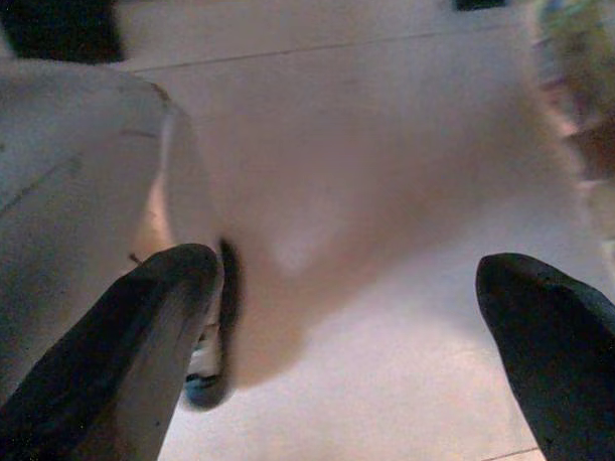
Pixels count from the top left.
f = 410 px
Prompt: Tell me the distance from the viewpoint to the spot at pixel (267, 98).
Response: around 532 mm

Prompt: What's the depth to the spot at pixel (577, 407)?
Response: around 68 mm

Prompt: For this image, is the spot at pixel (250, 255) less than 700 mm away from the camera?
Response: yes

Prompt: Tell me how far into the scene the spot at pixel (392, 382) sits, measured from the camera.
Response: around 540 mm

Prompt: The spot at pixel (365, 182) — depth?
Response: around 542 mm

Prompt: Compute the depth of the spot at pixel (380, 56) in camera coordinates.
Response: around 542 mm

